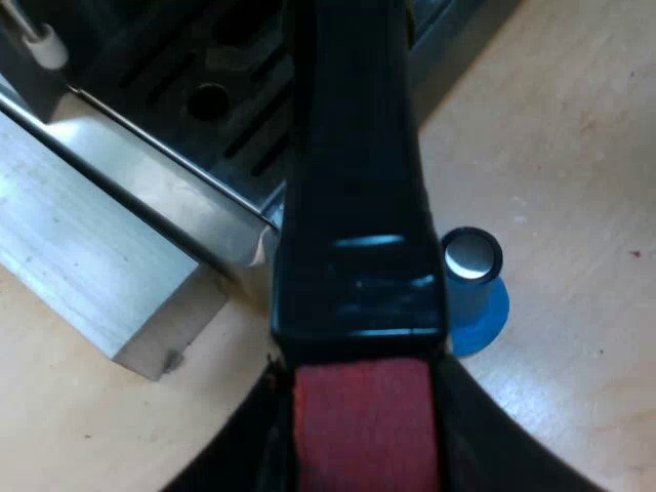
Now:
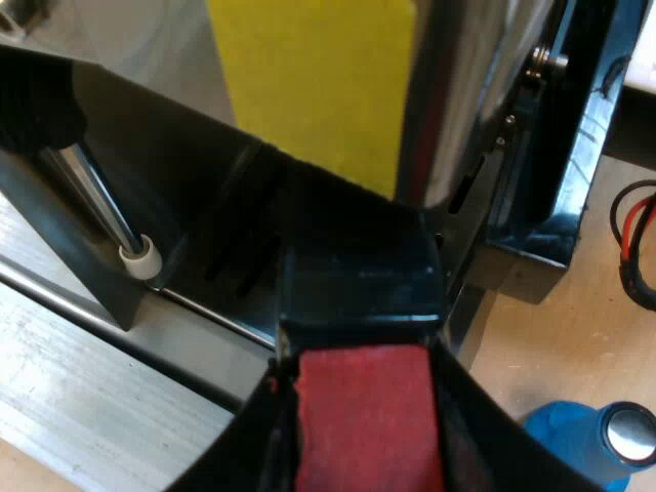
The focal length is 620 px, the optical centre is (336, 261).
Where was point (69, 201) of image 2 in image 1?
out of view
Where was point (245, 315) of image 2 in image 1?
[148, 120]
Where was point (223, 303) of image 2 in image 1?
[131, 108]
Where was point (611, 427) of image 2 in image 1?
[449, 251]
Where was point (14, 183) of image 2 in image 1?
out of view
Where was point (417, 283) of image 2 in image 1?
moved
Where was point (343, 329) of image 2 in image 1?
moved
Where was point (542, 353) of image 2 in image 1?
[456, 208]
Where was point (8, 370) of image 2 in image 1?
out of view
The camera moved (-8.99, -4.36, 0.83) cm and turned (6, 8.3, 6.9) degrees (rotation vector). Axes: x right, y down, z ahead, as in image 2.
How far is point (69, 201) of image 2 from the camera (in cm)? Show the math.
Same point in image 1: out of view, so can't triangulate
Depth ≈ 19.7 cm
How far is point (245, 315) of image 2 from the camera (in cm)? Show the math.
Same point in image 1: (148, 120)
Lens distortion: small
With the camera's turn undone = (148, 120) rotated by (-6, -8.3, -6.9) degrees = (36, 211)
Disparity in x = 36 - 245 = -209 px
Pixels from centre = 36 - 336 = -300 px
Depth = (focal length × move right - pixels from centre × move ahead) / disparity = (620 × (-8.99) - (-300) × 0.83) / (-209) = (-5573.8 - (-249)) / (-209) = -5324.8 / (-209) = 25.5 cm
